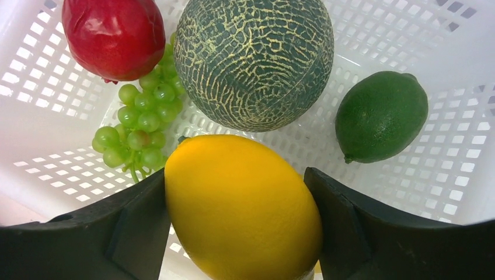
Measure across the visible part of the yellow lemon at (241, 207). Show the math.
Physical size ≈ 6.7 cm
Edge pixels: (167, 207), (317, 207)
Apparent size = 317 − 167 = 150 px
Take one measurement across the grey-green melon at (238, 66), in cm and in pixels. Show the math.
Physical size ≈ 10.7 cm
Edge pixels: (175, 66), (332, 66)
Apparent size = 332 − 175 = 157 px
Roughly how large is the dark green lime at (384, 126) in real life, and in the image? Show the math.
Physical size ≈ 6.8 cm
Edge pixels: (367, 77), (395, 155)
Apparent size = √((395 − 367)² + (155 − 77)²) = 83 px
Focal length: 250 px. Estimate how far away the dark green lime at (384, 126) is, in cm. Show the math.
Distance from the camera = focal length × physical size ÷ apparent size = 250 × 6.8 ÷ 83 = 20.5 cm
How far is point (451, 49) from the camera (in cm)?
20.0
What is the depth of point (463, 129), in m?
0.18
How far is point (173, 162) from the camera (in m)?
0.12
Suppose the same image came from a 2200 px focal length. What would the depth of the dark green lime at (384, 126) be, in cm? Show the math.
Distance from the camera = focal length × physical size ÷ apparent size = 2200 × 6.8 ÷ 83 = 180.2 cm
